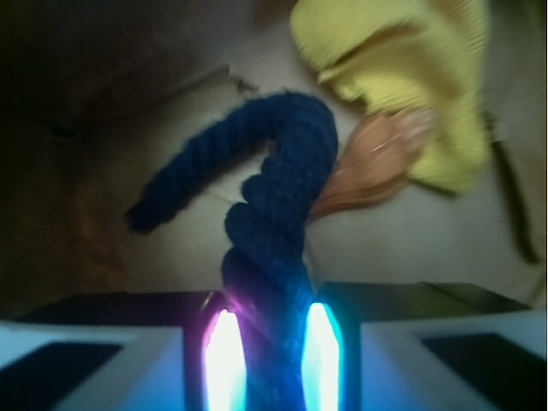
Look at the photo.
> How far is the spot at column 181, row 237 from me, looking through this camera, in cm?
14.2 centimeters
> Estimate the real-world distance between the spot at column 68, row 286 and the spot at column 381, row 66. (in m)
0.186 meters
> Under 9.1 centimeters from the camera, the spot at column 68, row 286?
no
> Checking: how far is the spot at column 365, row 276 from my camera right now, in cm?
13.3 centimeters
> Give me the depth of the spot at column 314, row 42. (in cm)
10.2 centimeters
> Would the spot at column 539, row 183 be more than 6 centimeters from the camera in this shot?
yes
